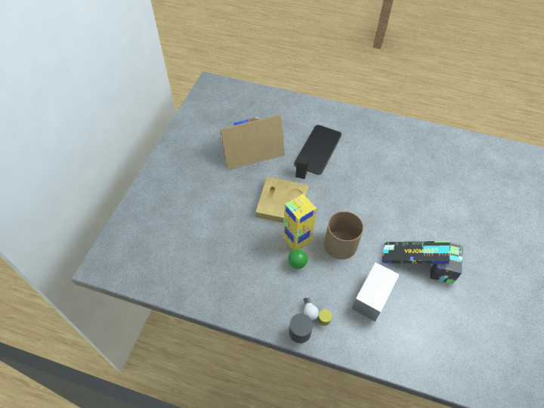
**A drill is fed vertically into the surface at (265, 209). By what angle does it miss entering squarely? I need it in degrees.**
2

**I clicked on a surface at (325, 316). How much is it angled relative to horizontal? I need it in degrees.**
1

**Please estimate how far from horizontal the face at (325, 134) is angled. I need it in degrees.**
0

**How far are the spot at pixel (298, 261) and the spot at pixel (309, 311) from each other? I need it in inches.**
4

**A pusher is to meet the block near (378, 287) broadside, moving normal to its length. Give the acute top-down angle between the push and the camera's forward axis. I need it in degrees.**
59

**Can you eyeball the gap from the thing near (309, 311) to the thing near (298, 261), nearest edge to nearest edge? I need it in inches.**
3

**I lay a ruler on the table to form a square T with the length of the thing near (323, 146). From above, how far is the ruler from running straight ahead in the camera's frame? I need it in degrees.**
65

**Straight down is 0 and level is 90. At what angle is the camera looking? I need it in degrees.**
35

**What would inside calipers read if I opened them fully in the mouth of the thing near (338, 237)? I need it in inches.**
3

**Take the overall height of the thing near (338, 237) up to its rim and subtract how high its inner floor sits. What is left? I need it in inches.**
3

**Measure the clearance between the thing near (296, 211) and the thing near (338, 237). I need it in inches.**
1

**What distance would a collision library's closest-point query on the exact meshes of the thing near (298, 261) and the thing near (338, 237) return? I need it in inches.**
2

